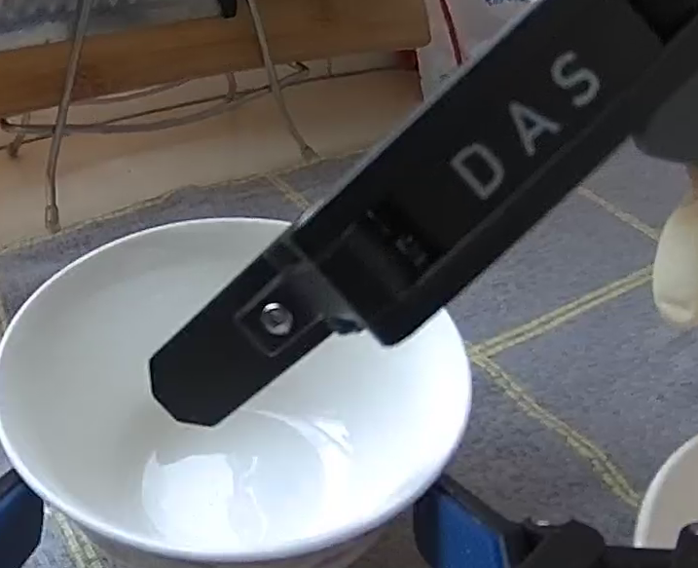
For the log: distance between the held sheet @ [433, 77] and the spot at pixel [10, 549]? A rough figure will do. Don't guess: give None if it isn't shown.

None

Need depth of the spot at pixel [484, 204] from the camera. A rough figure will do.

8 centimetres

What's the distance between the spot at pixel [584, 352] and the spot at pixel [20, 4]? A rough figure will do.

28 centimetres

